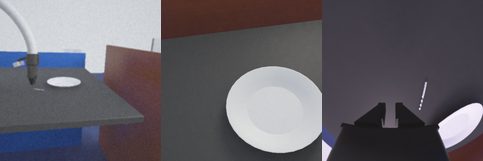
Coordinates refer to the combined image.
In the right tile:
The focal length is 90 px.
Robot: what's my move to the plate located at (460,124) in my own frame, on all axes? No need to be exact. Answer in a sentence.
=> The move is 213 mm to the right, 117 mm down and 33 mm forward.
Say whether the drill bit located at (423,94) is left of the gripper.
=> No
